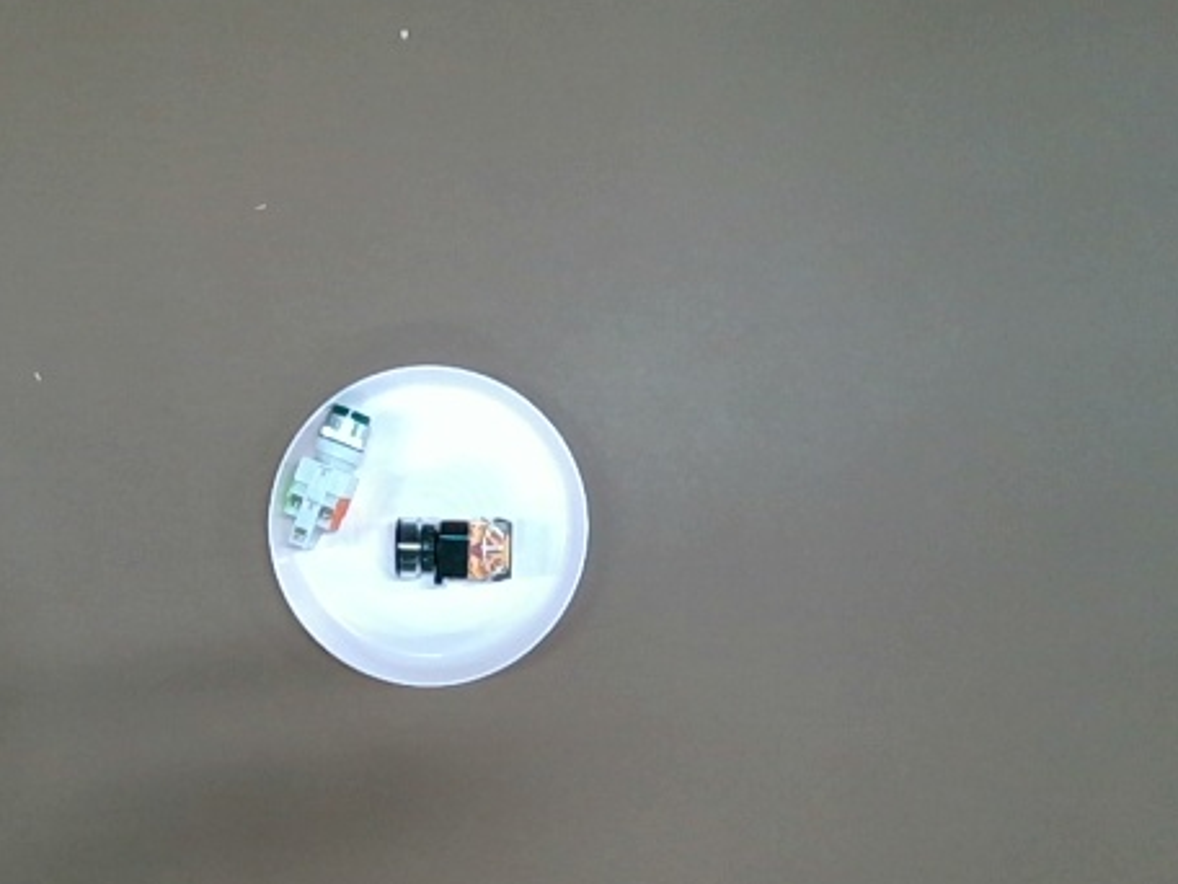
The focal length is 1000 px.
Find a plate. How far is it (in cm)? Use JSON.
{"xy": [463, 448], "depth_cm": 58.6}
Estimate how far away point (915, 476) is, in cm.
57.6
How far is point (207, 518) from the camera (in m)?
0.60
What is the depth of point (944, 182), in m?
0.56
